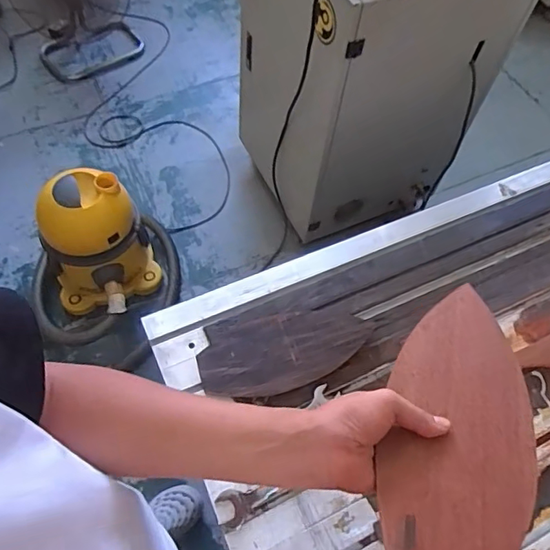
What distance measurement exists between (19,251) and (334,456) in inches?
67.39

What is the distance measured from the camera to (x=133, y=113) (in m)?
2.158

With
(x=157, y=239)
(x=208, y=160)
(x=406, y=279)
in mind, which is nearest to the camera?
(x=406, y=279)

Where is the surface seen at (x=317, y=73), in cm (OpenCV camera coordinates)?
(10.7, -50.7, 127.0)

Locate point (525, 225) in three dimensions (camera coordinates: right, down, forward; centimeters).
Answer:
(49.6, -9.8, 100.0)

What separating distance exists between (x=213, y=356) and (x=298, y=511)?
26.0 centimetres

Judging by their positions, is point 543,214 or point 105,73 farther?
point 105,73

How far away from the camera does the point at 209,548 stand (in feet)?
4.372

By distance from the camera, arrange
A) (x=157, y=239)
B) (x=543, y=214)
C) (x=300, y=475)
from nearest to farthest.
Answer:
(x=300, y=475) < (x=543, y=214) < (x=157, y=239)

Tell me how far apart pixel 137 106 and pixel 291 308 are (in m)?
1.669

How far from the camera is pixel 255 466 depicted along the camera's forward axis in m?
0.394

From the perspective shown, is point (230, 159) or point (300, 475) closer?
point (300, 475)

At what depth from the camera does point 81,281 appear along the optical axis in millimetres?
1630

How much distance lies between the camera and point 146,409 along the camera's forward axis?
1.327 feet

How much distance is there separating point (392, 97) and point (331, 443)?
1214 millimetres

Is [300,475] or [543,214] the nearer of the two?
[300,475]

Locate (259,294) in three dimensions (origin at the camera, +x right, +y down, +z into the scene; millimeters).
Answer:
(-28, 33, 886)

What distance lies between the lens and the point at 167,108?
7.123 ft

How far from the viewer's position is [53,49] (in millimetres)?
2288

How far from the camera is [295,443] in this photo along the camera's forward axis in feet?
1.277

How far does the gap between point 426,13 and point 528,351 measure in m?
0.775

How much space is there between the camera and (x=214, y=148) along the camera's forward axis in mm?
2073

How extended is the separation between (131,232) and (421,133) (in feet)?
3.053
